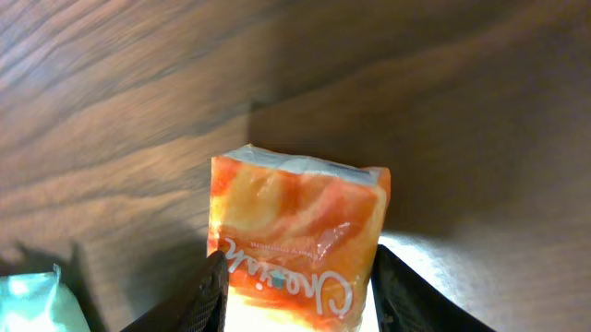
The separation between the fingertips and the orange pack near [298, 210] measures 2 cm.
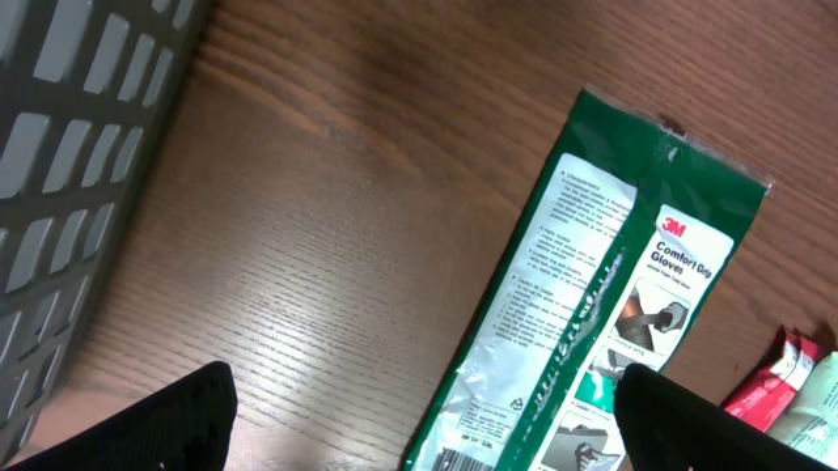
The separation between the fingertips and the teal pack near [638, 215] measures 21 cm.
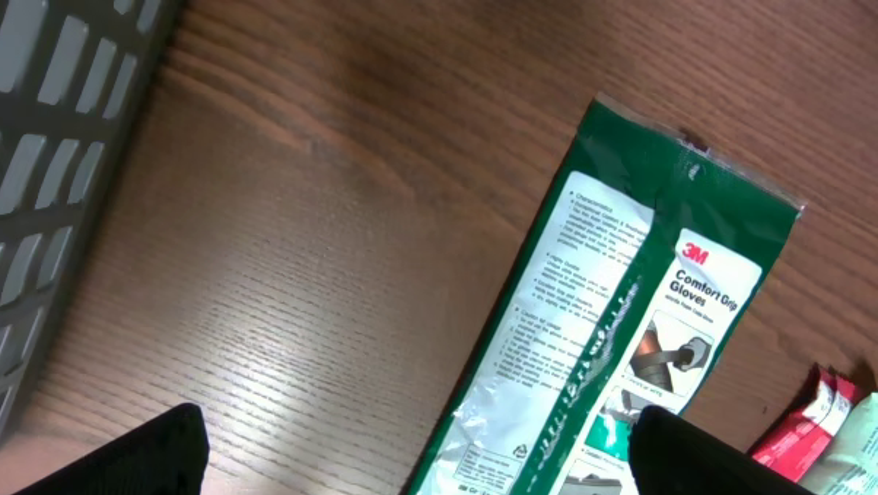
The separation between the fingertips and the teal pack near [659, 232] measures 21 cm.
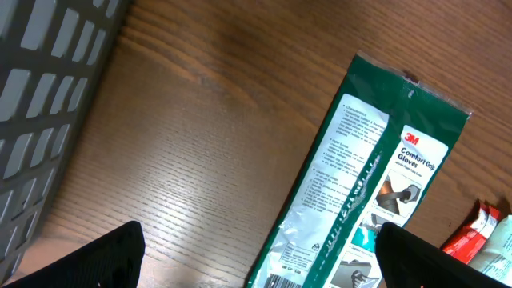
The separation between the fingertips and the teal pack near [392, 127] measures 21 cm.
